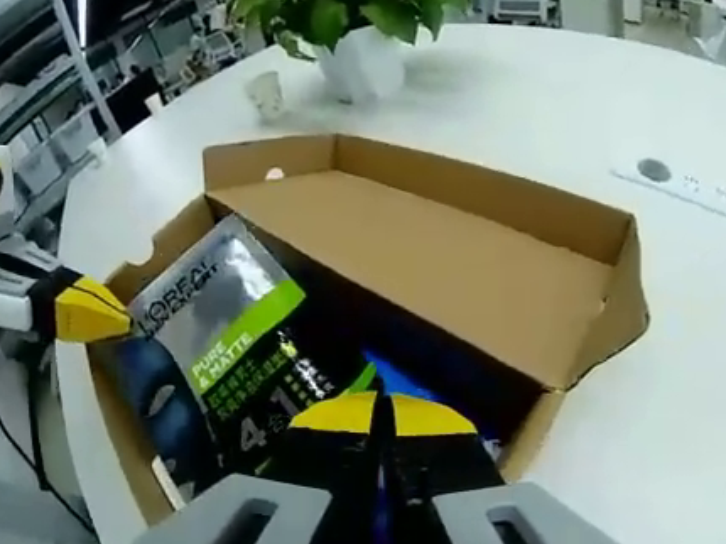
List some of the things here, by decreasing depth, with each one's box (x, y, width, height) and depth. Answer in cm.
- white office chair: [204, 30, 32, 43]; 442.0 cm
- paper cup: [245, 71, 39, 51]; 59.9 cm
- brown cardboard box: [93, 135, 555, 389]; 17.8 cm
- blue package: [113, 338, 103, 150]; 14.6 cm

